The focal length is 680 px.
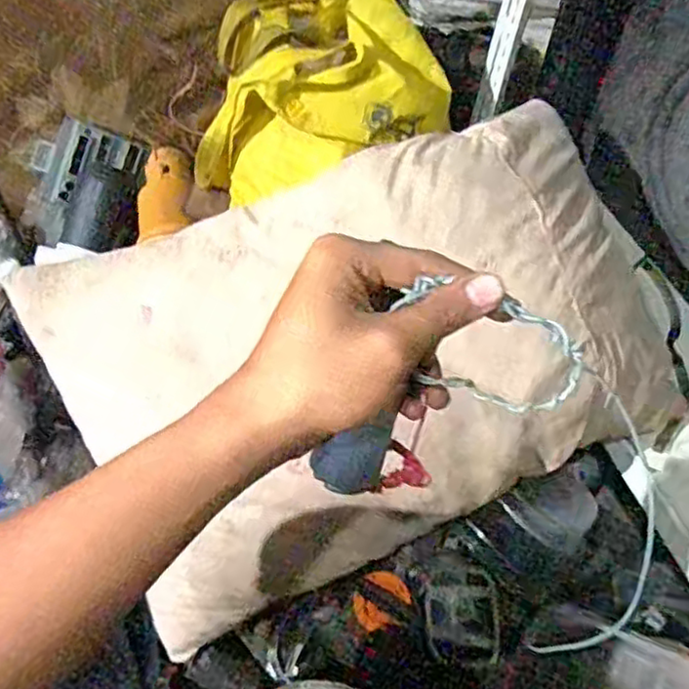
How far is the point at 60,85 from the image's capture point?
32.05 inches

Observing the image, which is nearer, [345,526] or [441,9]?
[345,526]

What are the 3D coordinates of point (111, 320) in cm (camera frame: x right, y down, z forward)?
(-20.8, -2.2, 60.4)

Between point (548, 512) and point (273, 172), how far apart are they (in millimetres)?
450

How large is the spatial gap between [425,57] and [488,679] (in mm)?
618

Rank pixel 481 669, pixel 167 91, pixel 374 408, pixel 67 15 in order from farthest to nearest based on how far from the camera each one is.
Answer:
1. pixel 167 91
2. pixel 67 15
3. pixel 481 669
4. pixel 374 408

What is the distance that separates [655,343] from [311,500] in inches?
14.13

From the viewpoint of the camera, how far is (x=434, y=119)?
0.697 metres

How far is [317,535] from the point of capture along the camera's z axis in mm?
602

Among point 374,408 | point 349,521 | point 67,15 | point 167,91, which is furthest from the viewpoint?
point 167,91

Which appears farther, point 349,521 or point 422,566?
point 422,566

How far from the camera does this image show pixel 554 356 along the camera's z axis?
0.586 m

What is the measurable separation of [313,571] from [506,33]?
23.01 inches

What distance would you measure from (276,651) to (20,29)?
73.3 centimetres

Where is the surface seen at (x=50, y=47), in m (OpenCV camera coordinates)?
(-0.348, -0.351, 0.785)

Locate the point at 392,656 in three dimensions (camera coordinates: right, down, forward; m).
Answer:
(0.047, 0.307, 0.683)

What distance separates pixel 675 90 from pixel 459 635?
0.618 m

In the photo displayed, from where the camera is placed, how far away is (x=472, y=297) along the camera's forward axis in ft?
0.983

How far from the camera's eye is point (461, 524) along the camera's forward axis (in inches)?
28.09

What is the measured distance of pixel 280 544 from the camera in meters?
0.599

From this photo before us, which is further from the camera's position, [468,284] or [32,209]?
[32,209]

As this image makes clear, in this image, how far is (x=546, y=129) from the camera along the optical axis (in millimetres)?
719

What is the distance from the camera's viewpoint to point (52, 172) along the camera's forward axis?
2.636 feet
